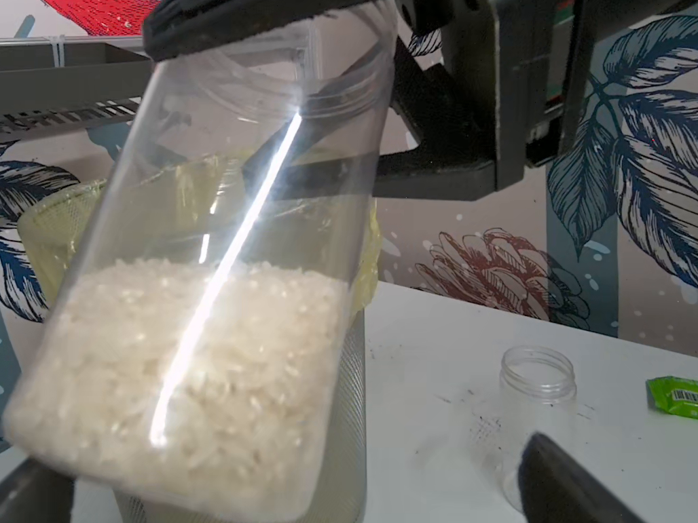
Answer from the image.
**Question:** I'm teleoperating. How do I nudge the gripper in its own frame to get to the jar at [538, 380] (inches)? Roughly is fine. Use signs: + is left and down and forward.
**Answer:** -7, 8, 8

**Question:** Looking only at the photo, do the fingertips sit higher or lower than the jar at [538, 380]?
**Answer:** lower

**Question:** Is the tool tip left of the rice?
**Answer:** no

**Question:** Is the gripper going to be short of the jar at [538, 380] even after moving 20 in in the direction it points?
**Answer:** no

